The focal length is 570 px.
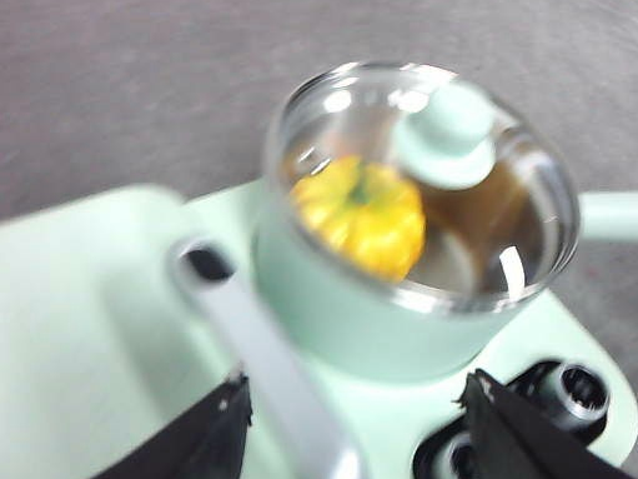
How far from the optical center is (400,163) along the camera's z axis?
0.264 metres

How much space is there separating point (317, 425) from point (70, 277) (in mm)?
138

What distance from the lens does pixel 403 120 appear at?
0.267 metres

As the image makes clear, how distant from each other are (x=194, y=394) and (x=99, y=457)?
0.042 meters

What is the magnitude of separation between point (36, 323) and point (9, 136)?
226 mm

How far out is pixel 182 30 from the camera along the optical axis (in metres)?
0.537

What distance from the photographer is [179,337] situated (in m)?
0.260

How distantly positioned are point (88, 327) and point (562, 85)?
1.803ft

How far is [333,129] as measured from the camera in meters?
0.314

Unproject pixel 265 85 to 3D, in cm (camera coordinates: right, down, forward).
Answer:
(-4.7, -13.7, 51.5)

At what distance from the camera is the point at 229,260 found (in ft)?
0.811

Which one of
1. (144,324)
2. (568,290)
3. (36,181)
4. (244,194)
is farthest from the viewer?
(568,290)

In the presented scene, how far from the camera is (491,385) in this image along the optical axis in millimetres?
107

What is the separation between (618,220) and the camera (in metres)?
0.329

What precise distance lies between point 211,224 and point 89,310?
3.95 inches

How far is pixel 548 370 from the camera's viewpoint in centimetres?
32.6

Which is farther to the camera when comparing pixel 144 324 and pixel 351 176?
pixel 351 176

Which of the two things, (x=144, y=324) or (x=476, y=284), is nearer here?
(x=144, y=324)

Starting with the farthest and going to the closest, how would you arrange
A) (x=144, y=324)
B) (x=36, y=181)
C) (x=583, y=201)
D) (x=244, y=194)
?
(x=36, y=181)
(x=244, y=194)
(x=583, y=201)
(x=144, y=324)

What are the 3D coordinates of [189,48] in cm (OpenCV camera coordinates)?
(-11.5, -17.1, 52.4)

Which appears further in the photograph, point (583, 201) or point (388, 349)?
point (583, 201)

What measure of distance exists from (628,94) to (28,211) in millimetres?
607

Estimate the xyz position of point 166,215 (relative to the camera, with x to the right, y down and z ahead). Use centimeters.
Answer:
(-7.8, -1.2, 30.1)
